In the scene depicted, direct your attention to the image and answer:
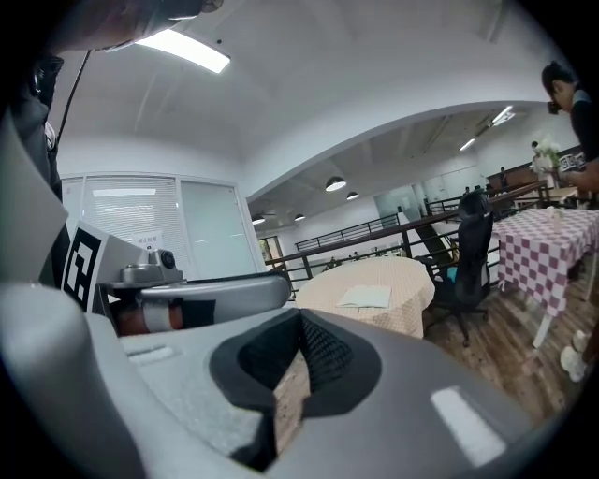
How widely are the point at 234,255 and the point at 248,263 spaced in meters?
0.281

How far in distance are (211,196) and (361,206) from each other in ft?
25.114

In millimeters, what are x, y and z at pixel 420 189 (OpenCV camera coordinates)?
(6903, -2906, 6376)

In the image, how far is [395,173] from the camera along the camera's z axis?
20.459ft

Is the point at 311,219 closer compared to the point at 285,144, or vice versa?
the point at 285,144

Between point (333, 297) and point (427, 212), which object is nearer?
point (333, 297)

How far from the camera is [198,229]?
164.7 centimetres

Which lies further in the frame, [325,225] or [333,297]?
[325,225]

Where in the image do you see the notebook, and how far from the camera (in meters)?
[365,297], 0.759 meters

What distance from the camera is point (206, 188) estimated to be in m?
1.835

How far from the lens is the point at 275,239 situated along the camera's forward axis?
8875 millimetres

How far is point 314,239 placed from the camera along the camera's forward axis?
357.67 inches

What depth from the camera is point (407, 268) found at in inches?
34.92

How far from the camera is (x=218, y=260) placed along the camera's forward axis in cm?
179.9

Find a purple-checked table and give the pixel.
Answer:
[553, 243]

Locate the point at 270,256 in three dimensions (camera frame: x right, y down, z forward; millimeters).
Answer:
(-1735, 997, 8256)

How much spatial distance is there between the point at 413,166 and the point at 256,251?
849.7cm

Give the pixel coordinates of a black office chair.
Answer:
[469, 253]

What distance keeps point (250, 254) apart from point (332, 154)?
2.030 meters

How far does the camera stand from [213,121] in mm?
1958
